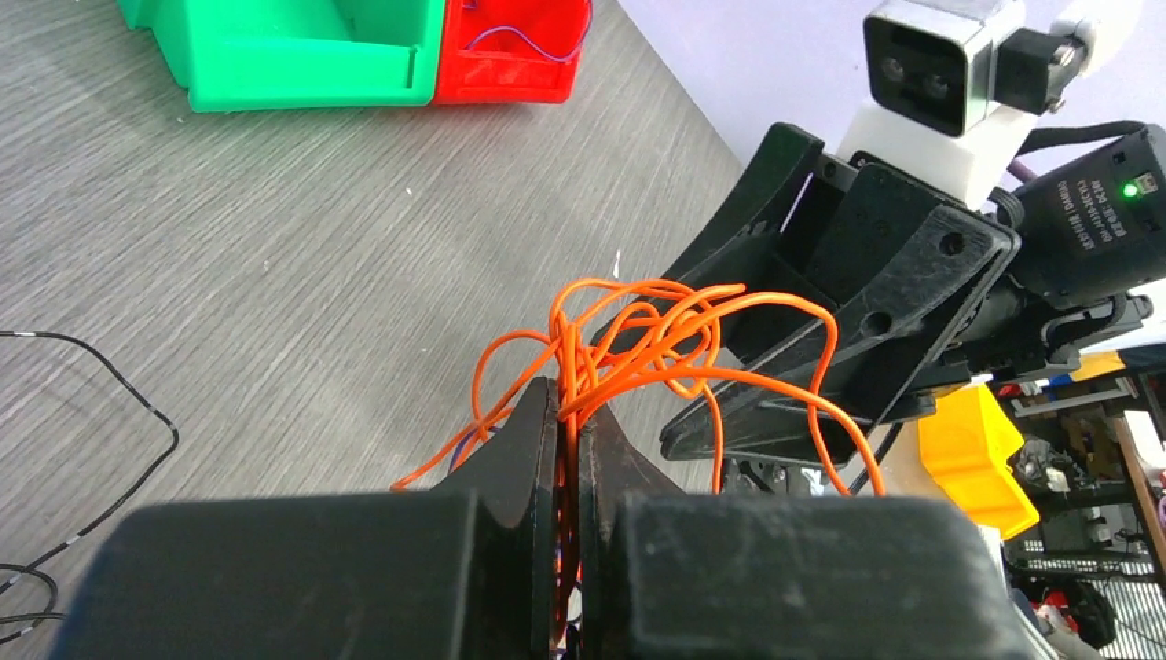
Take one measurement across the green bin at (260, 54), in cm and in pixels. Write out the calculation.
True size ≈ 12.0 cm
Edges: (164, 56), (439, 56)
Size in the image = 439 - 164 = 275 px
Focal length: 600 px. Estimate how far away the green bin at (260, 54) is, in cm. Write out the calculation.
Distance from the camera = focal length * true size / size in the image = 600 * 12.0 / 275 = 26.2 cm
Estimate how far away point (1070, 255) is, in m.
0.231
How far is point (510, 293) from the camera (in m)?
0.355
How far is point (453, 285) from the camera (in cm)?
32.8
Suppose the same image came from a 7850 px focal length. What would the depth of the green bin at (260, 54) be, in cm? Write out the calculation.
Distance from the camera = focal length * true size / size in the image = 7850 * 12.0 / 275 = 342.5 cm
